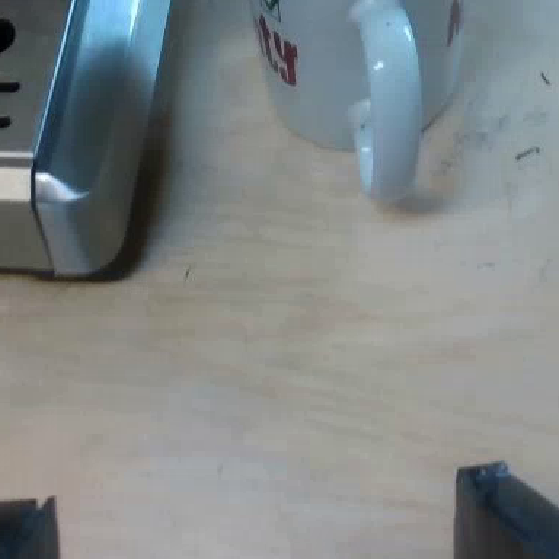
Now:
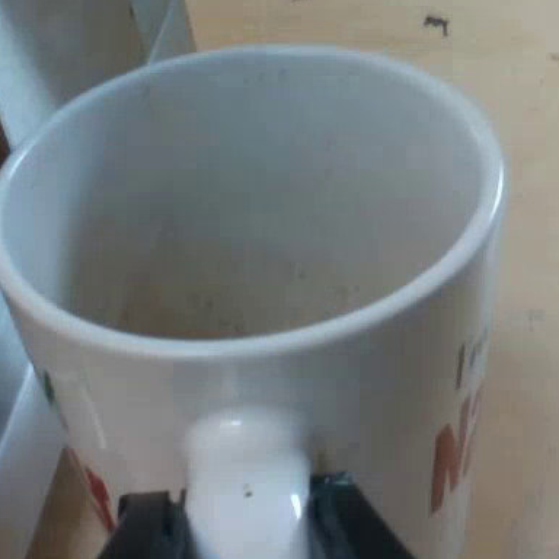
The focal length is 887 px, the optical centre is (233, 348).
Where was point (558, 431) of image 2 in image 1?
[506, 42]
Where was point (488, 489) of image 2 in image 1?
[454, 84]
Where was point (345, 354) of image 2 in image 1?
out of view
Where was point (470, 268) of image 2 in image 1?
out of view
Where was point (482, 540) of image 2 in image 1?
[448, 117]
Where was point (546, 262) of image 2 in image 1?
out of view
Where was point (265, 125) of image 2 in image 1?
out of view
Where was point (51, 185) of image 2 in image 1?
out of view
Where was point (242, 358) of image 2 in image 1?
out of view
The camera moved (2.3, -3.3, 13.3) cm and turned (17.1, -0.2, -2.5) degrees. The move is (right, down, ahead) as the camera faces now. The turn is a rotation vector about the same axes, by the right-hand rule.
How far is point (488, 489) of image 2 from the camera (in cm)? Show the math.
In image 1: (454, 84)
Lens distortion: small
With the camera's turn undone = (454, 84) rotated by (-17.1, 0.2, 2.5) degrees = (454, 365)
Parallax in y = 365 - 489 = -124 px
Pixels from centre = 365 - 348 = 17 px
Depth = (focal length * move down - pixels from centre * move ahead) / parallax = (887 * (-3.3) - 17 * 13.3) / (-124) = (-2927.1 - 226.1) / (-124) = -3153.2 / (-124) = 25.4 cm
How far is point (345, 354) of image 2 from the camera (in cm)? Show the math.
In image 1: out of view, so can't triangulate
Depth by eye ≈ 12.7 cm
